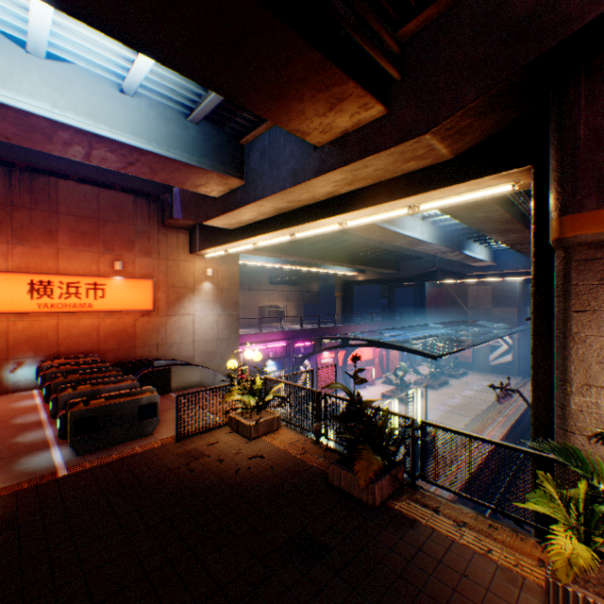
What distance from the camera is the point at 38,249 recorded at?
1241cm

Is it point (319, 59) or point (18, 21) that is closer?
point (319, 59)

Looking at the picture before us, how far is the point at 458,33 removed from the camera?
17.9 feet

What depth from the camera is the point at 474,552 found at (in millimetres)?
4273

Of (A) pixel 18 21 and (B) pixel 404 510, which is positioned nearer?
(B) pixel 404 510

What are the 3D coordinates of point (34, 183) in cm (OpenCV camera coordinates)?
(-1092, -483, 1232)

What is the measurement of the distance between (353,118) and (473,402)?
101 feet

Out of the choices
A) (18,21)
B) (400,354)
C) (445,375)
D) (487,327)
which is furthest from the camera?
(400,354)

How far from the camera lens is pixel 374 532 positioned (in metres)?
4.64

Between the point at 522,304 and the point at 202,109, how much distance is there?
48.2 m

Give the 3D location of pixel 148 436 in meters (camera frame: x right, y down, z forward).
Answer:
(-4.04, 3.55, 7.96)

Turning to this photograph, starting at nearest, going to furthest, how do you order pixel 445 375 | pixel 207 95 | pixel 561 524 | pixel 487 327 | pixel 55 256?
pixel 561 524
pixel 207 95
pixel 55 256
pixel 487 327
pixel 445 375

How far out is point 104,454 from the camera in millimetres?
7023

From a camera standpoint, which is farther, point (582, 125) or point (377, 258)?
point (377, 258)

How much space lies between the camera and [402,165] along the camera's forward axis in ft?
23.8

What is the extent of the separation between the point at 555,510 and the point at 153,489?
20.7 ft

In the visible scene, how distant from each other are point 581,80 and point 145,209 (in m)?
16.2

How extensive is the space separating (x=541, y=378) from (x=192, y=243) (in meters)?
15.8

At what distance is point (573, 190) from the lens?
4754 mm

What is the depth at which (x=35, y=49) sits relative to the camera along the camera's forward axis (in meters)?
6.39

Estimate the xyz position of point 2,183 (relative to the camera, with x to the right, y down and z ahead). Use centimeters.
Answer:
(-1158, -458, 1167)

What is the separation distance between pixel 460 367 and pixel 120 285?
45.5 metres

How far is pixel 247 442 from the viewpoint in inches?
301
